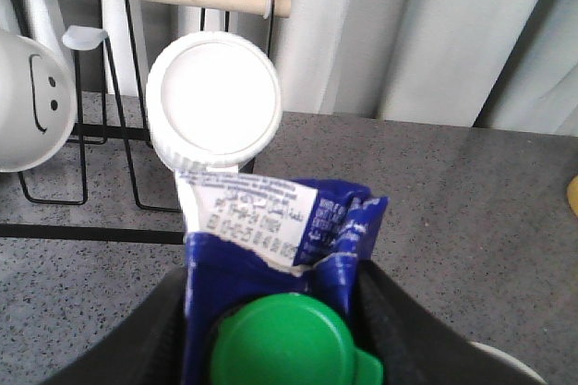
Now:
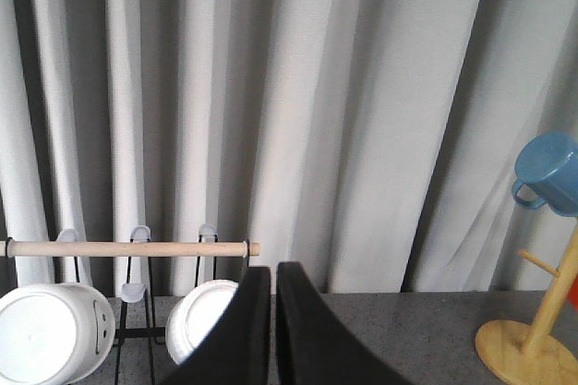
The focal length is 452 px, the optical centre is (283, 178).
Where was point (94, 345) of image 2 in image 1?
[30, 115]
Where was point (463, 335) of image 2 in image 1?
[553, 183]
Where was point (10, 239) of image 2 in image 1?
out of view
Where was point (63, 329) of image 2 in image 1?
out of view
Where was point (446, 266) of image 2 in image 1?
[543, 97]
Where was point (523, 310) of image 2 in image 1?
out of view
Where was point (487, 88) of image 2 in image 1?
out of view
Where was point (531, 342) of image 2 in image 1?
out of view
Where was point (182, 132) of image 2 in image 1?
out of view
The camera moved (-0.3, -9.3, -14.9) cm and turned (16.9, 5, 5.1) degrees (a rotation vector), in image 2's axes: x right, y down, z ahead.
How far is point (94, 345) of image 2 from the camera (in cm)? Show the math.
In image 1: (30, 115)
Lens distortion: small
With the camera's turn undone = (30, 115) rotated by (-16.9, -5, -5.1) degrees = (-27, 276)
Disparity in x = -27 − 94 = -121 px
Pixels from centre = -27 − 283 = -310 px
Depth = (focal length × move right − pixels from centre × move ahead) / disparity = (452 × (-0.3) − (-310) × (-14.9)) / (-121) = (-135.6 − 4619) / (-121) = -4754.6 / (-121) = 39.3 cm
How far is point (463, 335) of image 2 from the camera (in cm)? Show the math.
In image 1: (553, 183)
Lens distortion: small
With the camera's turn undone = (553, 183) rotated by (-16.9, -5, -5.1) degrees = (516, 294)
Disparity in x = 516 − 463 = 53 px
Pixels from centre = 516 − 283 = 233 px
Depth = (focal length × move right − pixels from centre × move ahead) / disparity = (452 × (-0.3) − 233 × (-14.9)) / 53 = (-135.6 − (-3471.7)) / 53 = 3336.1 / 53 = 62.9 cm
